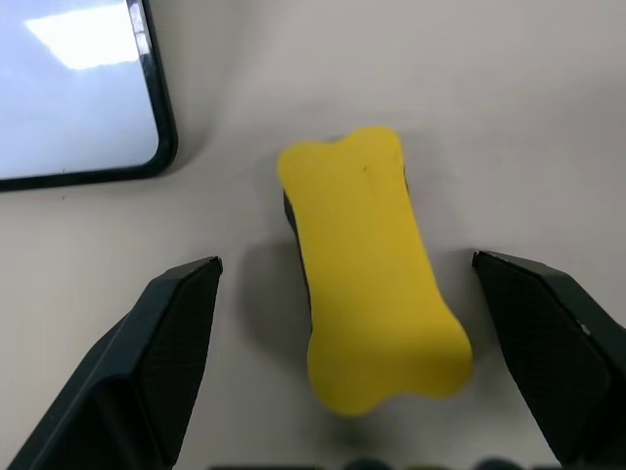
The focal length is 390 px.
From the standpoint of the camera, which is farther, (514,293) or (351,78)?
(351,78)

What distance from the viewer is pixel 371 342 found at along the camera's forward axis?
0.291 ft

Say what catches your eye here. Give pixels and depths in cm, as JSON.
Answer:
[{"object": "bone-shaped yellow eraser", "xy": [370, 265], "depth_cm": 9.2}]

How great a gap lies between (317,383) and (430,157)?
7.2cm

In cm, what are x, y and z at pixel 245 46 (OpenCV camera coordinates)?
(-1.9, -5.7, 11.6)

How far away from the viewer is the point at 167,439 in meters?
0.068

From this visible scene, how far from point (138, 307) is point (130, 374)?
1.4cm

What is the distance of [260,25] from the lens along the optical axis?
0.115m

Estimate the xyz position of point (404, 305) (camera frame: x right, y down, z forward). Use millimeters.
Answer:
(22, 16, 90)

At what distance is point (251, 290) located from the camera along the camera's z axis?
111 millimetres

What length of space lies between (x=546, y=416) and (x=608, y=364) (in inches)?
0.79

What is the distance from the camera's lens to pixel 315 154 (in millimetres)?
98

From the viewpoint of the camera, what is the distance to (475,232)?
11.0 centimetres

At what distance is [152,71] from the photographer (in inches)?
4.00

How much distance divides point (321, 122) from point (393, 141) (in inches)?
1.10

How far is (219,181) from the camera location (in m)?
0.118
